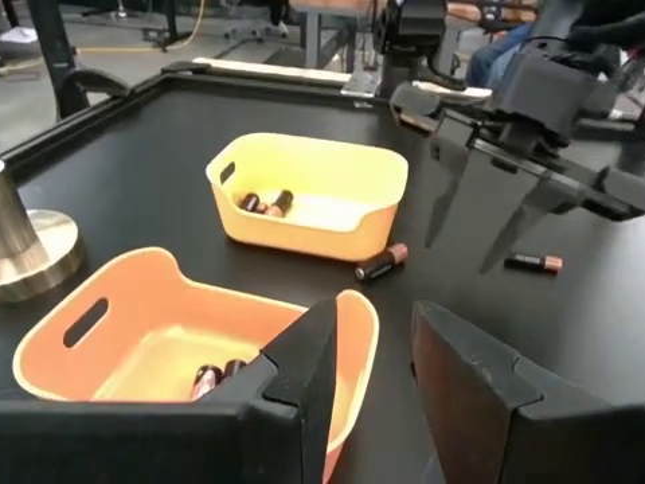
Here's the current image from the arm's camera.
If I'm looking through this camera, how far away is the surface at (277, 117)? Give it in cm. That's 65.0 centimeters.
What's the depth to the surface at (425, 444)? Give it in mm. That's 248 millimeters.
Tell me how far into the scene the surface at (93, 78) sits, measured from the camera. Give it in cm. Close to 65.3 centimeters.
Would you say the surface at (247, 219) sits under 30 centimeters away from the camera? no
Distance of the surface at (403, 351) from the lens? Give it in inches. The depth is 11.9 inches.
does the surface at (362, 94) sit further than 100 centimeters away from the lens no
